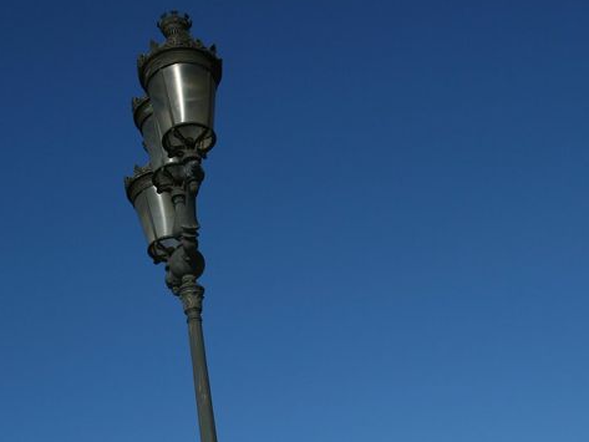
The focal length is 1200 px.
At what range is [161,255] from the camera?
514 inches

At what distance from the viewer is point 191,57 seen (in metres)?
12.9

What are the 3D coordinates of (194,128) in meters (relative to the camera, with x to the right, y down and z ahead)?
(-1.05, -0.97, 12.68)

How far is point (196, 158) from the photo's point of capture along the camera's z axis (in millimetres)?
12691

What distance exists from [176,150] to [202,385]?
259 centimetres

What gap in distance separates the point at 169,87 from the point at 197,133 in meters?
0.58

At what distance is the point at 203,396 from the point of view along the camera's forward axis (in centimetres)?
1153

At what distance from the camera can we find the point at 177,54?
12867 millimetres

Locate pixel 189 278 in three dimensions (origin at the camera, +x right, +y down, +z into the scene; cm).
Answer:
(-109, 60, 1255)

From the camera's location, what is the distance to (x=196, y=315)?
481 inches

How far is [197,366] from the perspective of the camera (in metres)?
11.8

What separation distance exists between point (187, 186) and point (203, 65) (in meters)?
1.32

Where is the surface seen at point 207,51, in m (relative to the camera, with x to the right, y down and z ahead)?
(-0.94, -1.83, 13.00)

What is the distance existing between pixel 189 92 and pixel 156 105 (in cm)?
38

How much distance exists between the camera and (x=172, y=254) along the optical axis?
41.6 ft

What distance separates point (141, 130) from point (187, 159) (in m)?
1.45

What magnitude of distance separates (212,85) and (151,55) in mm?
731

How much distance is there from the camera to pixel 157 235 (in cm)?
1306
